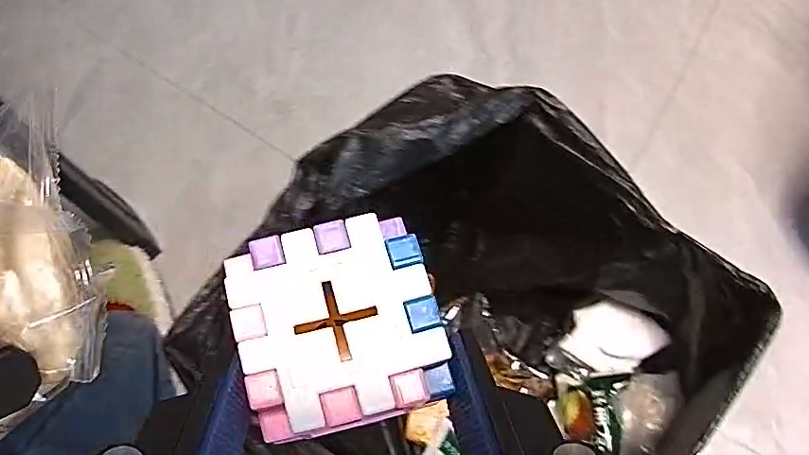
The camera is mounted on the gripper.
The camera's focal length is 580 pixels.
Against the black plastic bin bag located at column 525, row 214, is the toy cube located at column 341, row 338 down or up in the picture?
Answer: down
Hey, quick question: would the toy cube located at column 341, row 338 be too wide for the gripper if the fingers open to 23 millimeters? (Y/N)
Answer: Y
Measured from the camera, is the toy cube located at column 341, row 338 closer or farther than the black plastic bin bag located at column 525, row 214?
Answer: closer
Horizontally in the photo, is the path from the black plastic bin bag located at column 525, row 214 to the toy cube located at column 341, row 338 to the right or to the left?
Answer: left
